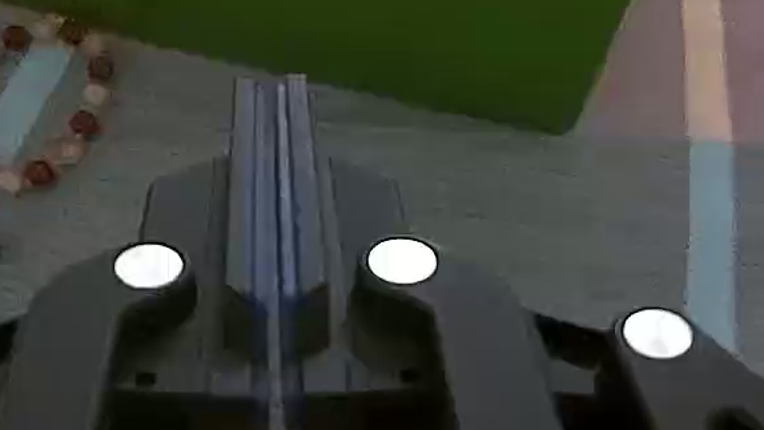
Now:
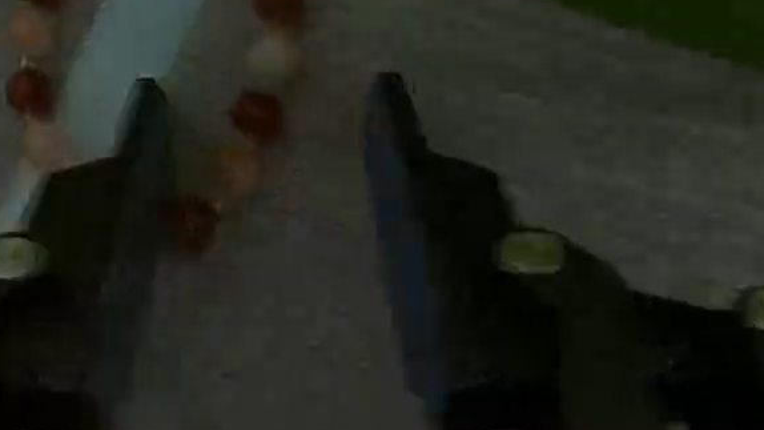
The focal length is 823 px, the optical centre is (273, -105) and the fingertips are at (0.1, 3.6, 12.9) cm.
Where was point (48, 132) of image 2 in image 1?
out of view
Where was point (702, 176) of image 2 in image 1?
[381, 161]
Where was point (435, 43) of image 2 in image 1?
[188, 89]
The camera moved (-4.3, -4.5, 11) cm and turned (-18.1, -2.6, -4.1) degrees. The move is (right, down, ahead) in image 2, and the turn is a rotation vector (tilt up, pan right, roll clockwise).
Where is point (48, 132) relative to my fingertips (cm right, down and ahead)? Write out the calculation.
Match in image 1: out of view, so can't triangulate
Estimated depth ≈ 12.9 cm
Right of the camera ≈ -3.7 cm
Down from the camera ≈ 3.9 cm
Offset = (right, down, depth) - fingertips = (-3.7, 3.9, 12.9) - (0.1, 3.6, 12.9) = (-3.8, 0.3, 0.0) cm
Between the fingers? maybe
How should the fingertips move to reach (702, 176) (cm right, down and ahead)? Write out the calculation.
Match in image 1: (381, 161)
Lens distortion: too large to triangulate
Estimated depth ≈ 12.1 cm
Right of the camera ≈ 7.3 cm
Down from the camera ≈ 4.8 cm
Offset = (right, down, depth) - fingertips = (7.3, 4.8, 12.1) - (0.1, 3.6, 12.9) = (7.2, 1.2, -0.8) cm
Between the fingers? no
